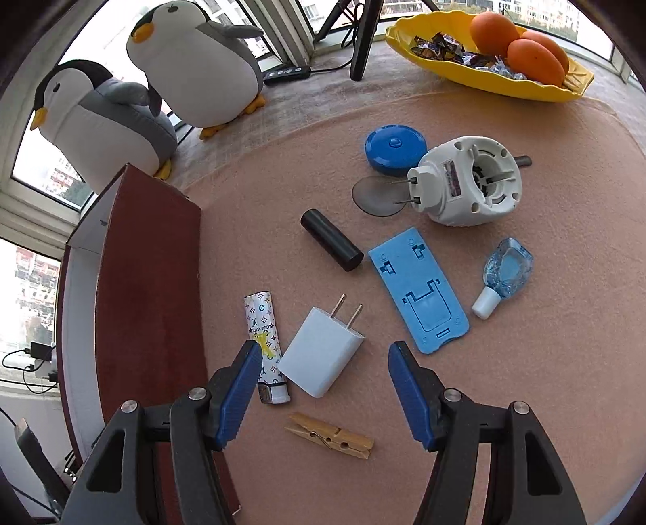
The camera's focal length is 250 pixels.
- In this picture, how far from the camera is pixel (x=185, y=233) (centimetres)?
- 20.7 centimetres or so.
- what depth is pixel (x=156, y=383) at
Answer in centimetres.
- Close to 13.6 centimetres.
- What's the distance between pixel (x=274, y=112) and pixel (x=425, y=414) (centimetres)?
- Somewhere around 31.6 centimetres.
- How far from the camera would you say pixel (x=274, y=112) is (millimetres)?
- It's 246 millimetres away.
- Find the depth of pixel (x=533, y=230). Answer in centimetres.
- It's 13.4 centimetres away.
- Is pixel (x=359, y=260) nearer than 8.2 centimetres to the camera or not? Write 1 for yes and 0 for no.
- 0
